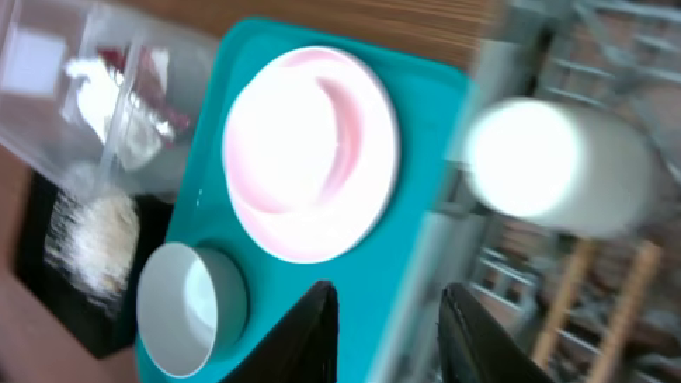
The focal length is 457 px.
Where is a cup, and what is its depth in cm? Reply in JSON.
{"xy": [558, 166], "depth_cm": 20.4}
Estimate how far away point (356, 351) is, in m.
0.371
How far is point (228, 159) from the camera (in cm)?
43.8
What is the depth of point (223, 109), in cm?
48.3
